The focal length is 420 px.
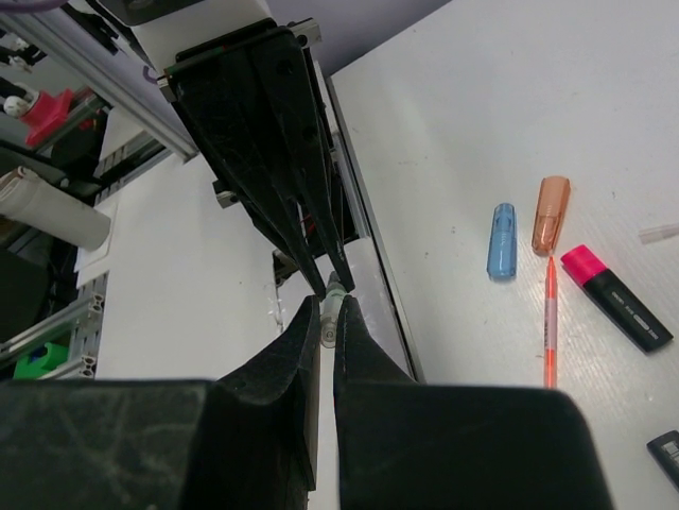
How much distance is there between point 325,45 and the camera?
2.355 ft

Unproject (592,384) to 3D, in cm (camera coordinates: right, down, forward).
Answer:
(20.5, 11.1, 34.7)

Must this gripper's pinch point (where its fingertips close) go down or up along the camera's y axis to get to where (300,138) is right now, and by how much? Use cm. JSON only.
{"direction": "up", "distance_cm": 7.4}

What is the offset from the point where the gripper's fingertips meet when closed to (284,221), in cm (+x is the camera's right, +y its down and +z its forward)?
(-2.6, -3.4, 6.1)

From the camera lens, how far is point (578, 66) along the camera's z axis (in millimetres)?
489

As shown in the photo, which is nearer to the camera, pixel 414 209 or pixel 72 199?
pixel 414 209

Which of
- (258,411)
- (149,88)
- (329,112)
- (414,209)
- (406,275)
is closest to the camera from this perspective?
(258,411)

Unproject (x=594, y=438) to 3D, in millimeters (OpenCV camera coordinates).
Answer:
(197, 149, 330)

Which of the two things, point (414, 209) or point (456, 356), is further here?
point (414, 209)

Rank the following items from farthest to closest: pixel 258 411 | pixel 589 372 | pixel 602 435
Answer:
pixel 589 372 > pixel 602 435 > pixel 258 411

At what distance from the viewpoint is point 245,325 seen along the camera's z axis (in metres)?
0.560

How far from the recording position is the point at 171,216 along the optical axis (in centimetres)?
75.6

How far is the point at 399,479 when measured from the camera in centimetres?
2.9

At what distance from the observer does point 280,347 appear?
95 millimetres

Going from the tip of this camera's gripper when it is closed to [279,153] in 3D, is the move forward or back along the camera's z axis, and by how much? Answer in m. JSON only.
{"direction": "forward", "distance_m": 0.056}

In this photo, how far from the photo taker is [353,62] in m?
0.705

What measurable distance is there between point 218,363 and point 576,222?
46.1 centimetres

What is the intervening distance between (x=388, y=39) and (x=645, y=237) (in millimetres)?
542

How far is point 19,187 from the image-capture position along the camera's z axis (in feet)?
2.285

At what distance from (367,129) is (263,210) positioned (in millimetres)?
445

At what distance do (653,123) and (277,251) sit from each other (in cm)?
46.3

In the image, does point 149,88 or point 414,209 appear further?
point 149,88

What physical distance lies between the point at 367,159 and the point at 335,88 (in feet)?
0.609

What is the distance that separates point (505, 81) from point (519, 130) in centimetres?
8.6

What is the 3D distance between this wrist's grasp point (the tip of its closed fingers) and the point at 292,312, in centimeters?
39.1

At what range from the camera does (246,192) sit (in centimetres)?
20.8

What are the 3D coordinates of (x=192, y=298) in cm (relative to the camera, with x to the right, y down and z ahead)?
(-23.8, 7.0, 63.4)
